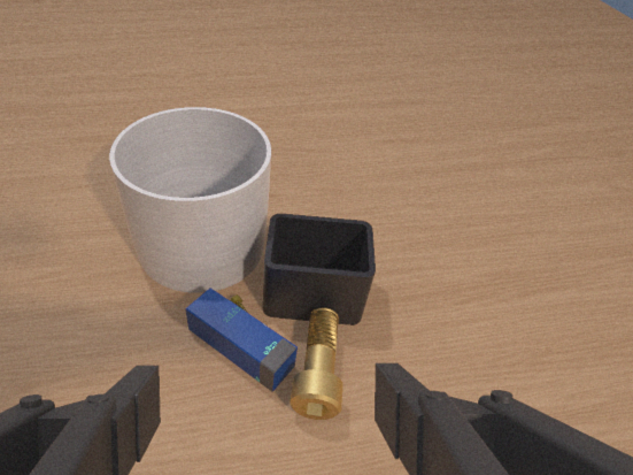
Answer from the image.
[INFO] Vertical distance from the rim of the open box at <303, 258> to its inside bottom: 5 cm
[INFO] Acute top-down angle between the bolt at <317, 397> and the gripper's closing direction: 81°
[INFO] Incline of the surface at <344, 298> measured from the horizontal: 90°
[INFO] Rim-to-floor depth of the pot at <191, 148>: 9 cm
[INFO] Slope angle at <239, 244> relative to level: 88°
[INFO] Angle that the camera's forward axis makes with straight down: 46°
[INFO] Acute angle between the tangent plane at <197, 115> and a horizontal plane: 88°
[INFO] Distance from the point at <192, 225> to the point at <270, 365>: 10 cm
